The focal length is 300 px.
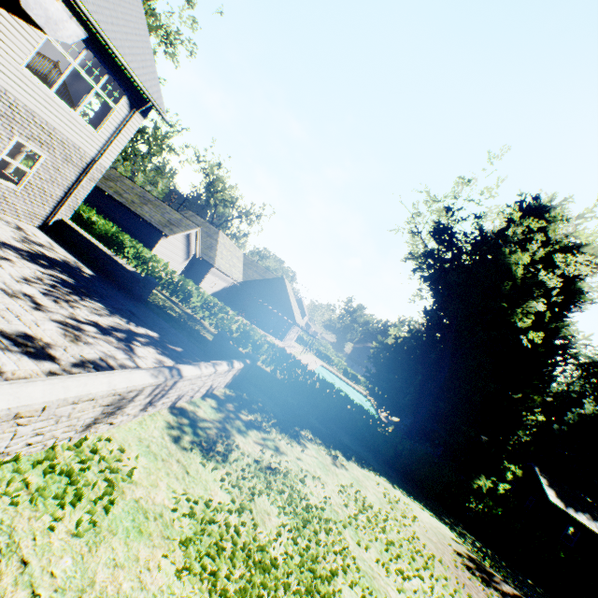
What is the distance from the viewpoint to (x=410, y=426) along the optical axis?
68.2ft

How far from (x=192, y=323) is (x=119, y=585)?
15.4 meters

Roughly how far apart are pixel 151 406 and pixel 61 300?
4.14 m

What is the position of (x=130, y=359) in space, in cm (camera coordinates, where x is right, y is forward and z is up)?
(-381, 675, -136)

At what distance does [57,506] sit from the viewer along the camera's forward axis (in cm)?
299

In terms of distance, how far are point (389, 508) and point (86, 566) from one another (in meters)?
8.42

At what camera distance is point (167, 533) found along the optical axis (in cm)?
350

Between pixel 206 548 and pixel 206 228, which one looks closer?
pixel 206 548

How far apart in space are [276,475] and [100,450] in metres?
3.60

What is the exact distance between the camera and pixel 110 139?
39.8 feet

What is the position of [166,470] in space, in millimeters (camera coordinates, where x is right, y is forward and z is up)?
(-1955, 4422, -2536)

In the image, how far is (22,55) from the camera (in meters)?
8.73

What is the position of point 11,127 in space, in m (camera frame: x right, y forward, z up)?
(-9.05, 9.41, 5.40)

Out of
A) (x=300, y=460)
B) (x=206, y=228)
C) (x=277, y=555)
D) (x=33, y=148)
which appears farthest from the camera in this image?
(x=206, y=228)

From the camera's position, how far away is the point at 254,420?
8.09 meters

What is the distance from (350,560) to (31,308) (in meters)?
7.79

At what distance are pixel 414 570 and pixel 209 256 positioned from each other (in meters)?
34.0

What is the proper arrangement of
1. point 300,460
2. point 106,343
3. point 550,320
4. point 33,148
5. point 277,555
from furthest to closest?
point 550,320 > point 33,148 > point 300,460 > point 106,343 > point 277,555

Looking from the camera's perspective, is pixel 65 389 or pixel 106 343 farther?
pixel 106 343

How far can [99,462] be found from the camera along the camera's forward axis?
150 inches

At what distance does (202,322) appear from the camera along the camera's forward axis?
66.7 feet

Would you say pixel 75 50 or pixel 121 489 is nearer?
pixel 121 489

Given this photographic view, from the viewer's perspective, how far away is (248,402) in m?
8.85
